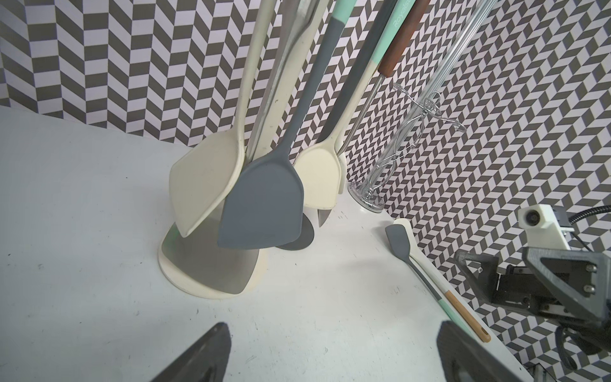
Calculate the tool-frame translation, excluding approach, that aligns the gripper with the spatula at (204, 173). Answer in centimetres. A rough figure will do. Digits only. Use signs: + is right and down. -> -11, -2
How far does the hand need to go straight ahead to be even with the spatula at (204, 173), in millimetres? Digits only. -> 129
